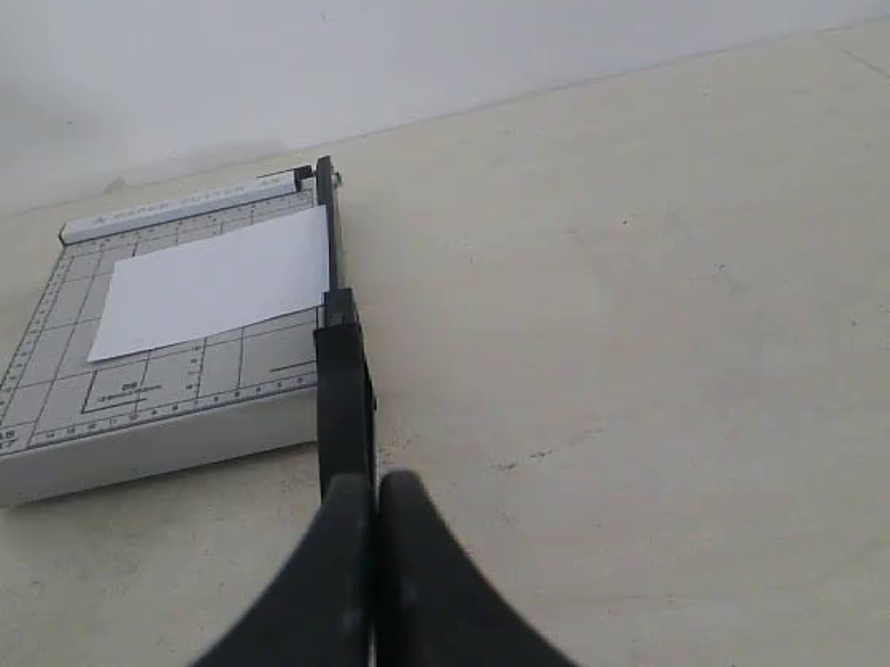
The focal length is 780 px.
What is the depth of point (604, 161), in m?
0.536
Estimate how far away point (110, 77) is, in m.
0.619
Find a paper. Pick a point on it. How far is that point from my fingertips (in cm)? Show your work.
Where the fingertips would meet: at (375, 527), depth ≈ 12.0 cm
Paper: at (185, 293), depth ≈ 44.6 cm
Forward = object depth - fingertip depth = 44.6 - 12.0 = 32.6 cm
Right of the fingertips ≈ -11.0 cm
Down from the fingertips ≈ -4.7 cm
Total distance = √(forward² + right² + down²) = √(32.6² + (-11.0)² + (-4.7)²) = 34.7 cm
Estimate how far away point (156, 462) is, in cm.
37.2
